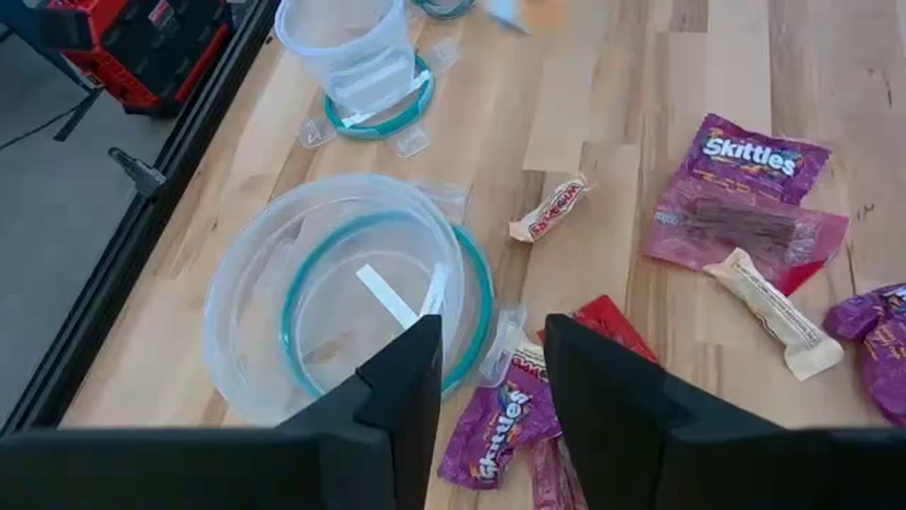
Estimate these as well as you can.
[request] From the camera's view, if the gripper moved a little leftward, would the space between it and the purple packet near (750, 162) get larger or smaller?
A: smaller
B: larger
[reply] B
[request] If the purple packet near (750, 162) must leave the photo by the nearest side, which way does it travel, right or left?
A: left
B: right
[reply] B
